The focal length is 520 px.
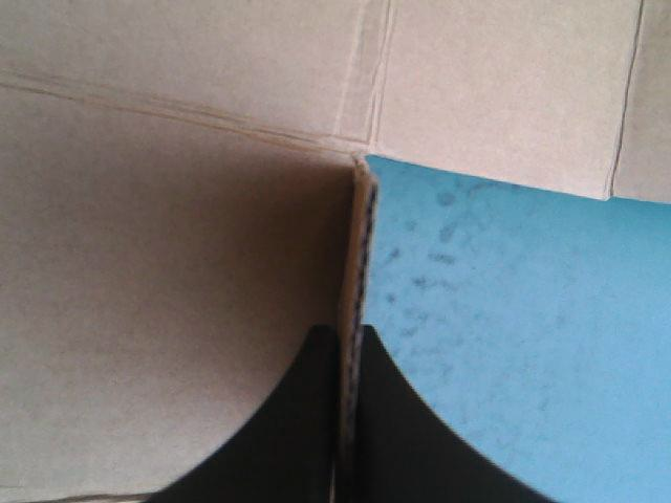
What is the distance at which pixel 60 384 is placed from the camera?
0.429 feet

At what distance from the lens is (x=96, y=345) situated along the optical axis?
0.436ft

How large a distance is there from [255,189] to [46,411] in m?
0.077

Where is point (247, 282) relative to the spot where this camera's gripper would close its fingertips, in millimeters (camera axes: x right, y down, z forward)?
(-26, -16, 24)

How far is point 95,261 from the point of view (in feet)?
0.427

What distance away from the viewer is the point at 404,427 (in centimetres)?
7.8

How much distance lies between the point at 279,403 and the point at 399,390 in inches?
0.82

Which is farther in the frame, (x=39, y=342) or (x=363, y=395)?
(x=39, y=342)

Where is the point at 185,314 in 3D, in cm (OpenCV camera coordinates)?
(-4.1, 2.4, 14.1)

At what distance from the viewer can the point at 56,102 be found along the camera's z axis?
122 mm

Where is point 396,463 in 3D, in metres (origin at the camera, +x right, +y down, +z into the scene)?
(0.008, 0.031, 0.068)

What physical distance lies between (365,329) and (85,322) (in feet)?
0.233

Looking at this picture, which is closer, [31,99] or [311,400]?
[311,400]

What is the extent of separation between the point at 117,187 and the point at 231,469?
3.40 inches

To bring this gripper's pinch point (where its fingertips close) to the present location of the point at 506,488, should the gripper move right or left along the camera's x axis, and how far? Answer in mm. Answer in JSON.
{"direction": "right", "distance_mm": 19}

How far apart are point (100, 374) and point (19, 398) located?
18 mm

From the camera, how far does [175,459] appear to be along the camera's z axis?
0.477ft

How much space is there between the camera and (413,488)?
6.1 cm

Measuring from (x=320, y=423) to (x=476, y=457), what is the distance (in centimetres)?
2.3

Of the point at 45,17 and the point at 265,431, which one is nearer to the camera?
the point at 265,431

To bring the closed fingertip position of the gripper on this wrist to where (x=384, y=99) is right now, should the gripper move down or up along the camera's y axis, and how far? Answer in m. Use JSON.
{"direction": "up", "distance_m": 0.071}

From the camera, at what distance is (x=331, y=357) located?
0.334ft

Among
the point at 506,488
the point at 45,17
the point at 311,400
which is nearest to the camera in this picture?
the point at 506,488

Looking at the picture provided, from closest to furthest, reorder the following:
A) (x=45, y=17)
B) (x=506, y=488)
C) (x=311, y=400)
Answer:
(x=506, y=488) < (x=311, y=400) < (x=45, y=17)

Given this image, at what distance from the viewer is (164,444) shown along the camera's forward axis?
143 mm

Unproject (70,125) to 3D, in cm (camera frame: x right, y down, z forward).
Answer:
(-6.3, -2.4, 12.4)

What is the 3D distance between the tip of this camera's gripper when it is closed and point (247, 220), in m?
0.048
